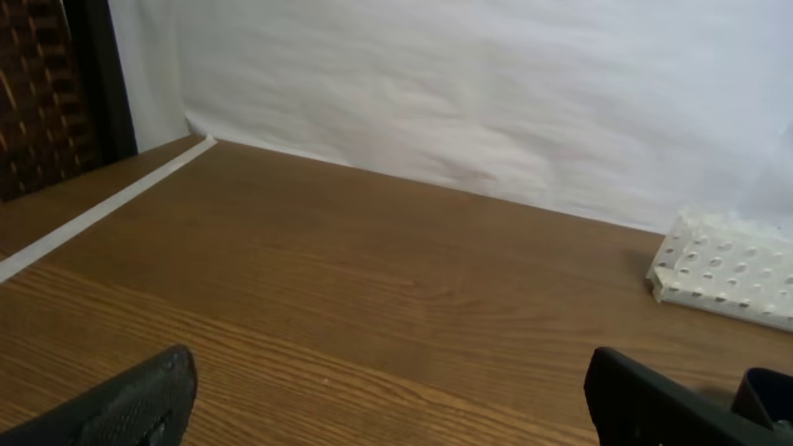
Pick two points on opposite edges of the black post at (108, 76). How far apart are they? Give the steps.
Actual span ~ 6.5 cm
Edge pixels: (83, 82), (123, 74)
Span in pixels = sqrt((123 - 83)**2 + (82 - 74)**2) = 41 px
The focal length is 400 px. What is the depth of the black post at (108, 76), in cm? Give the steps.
Depth = focal length * actual span / span in pixels = 400 * 6.5 / 41 = 63.4 cm
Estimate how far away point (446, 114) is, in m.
0.60
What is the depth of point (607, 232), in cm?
57.0
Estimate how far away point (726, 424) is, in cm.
6.3
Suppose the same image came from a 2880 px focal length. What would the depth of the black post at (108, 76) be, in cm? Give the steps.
Depth = focal length * actual span / span in pixels = 2880 * 6.5 / 41 = 456.6 cm
